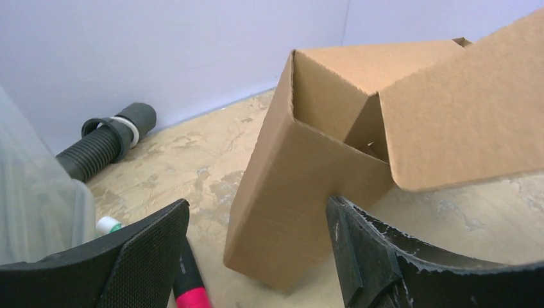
(1) For someone facing the camera, would it be right to tell them the pink-and-black marker near (189, 290) is on their right compared to the black ribbed hose near (102, 145)?
Solution: no
(2) If my eyes are on the pink-and-black marker near (189, 290) and I'm where the camera is, should I glance left or right to spot the black ribbed hose near (102, 145)?
Solution: left
(3) If both were the same real size, which would look bigger in the photo: the black ribbed hose near (102, 145) or the pink-and-black marker near (189, 290)?
Solution: the pink-and-black marker
(4) Suppose the pink-and-black marker near (189, 290) and the black ribbed hose near (102, 145) traded spots. Would the pink-and-black marker near (189, 290) then be farther from the camera than the black ribbed hose near (102, 145)?
Solution: yes
(5) After a quarter turn clockwise of the image, which of the black ribbed hose near (102, 145) or the pink-and-black marker near (189, 290) lies closer to the left edge?
Solution: the pink-and-black marker
